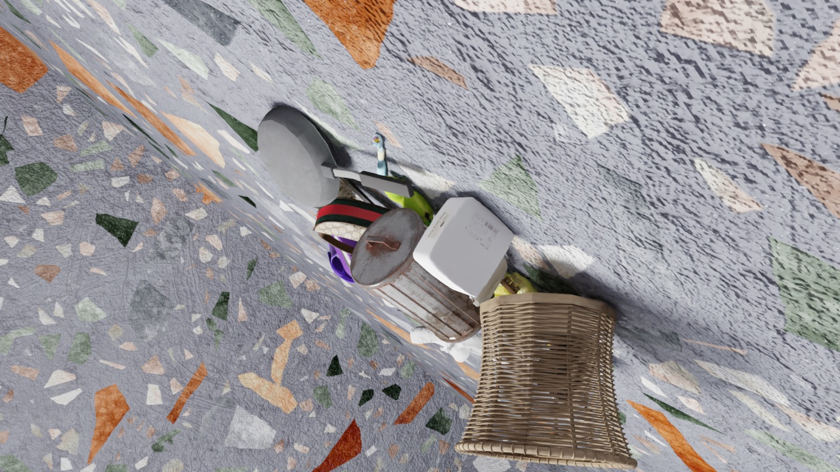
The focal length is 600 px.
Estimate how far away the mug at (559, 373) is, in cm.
100.7
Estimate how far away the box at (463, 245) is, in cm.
82.0
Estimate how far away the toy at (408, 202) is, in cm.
91.1
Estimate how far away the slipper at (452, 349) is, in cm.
127.0
